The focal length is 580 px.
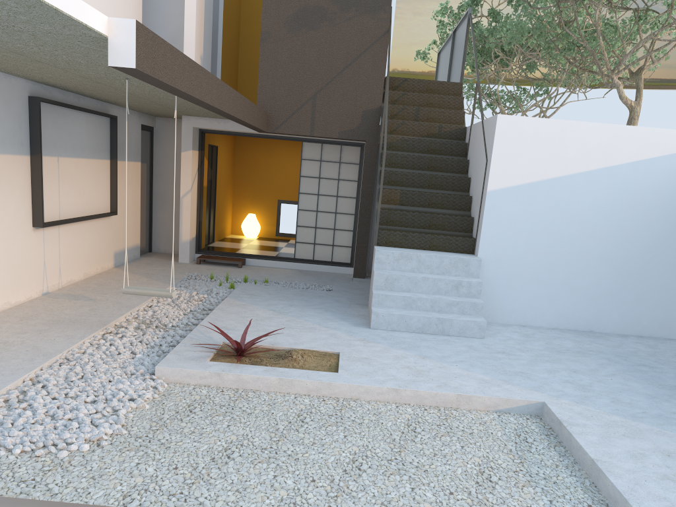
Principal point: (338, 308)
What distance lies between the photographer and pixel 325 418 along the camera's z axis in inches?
154

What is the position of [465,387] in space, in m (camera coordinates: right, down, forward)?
(0.97, 0.60, 4.44)

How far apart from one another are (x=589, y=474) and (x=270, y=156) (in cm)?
964

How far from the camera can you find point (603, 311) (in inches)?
258

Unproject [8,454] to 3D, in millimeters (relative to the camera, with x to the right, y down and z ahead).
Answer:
(-1767, 782, 3123)

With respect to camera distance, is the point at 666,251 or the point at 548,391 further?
the point at 666,251

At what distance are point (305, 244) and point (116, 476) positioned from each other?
6708mm

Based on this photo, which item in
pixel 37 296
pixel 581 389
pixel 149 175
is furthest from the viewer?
pixel 149 175

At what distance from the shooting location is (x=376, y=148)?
829cm

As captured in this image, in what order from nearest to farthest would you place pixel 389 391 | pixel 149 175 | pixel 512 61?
pixel 389 391
pixel 149 175
pixel 512 61

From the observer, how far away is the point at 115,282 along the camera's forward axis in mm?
7247

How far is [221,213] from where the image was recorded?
11022 mm

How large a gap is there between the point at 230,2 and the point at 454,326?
7.71 metres

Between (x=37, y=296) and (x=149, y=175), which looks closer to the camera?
(x=37, y=296)

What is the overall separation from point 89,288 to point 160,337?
6.64 ft

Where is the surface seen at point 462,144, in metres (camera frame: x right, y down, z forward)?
(1.61, -2.12, 7.56)

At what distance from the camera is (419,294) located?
20.1 feet

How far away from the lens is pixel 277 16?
793cm

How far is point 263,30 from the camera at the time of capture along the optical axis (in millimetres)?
7976

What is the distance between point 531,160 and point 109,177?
532 centimetres

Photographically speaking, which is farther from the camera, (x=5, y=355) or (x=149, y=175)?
(x=149, y=175)

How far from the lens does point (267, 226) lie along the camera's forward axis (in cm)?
1204

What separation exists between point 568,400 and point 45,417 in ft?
11.8
